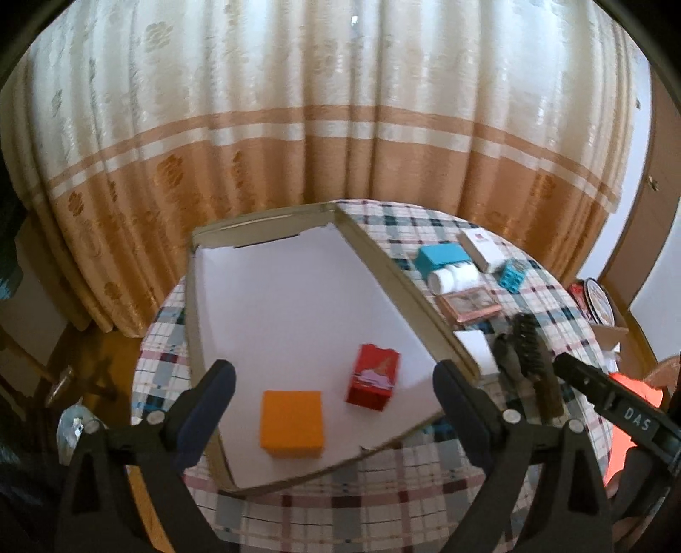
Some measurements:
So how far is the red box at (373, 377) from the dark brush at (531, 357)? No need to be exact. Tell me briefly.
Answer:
It's about 15cm.
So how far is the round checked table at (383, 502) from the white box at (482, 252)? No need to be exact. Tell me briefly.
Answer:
It's about 33cm.
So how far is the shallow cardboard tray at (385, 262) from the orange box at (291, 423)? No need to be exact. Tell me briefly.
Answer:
It's about 18cm.
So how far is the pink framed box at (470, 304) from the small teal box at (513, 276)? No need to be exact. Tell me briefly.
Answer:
It's about 10cm.
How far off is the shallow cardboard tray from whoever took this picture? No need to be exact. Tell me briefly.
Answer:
The shallow cardboard tray sits about 26cm away.
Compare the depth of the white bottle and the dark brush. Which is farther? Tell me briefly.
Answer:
My answer is the white bottle.
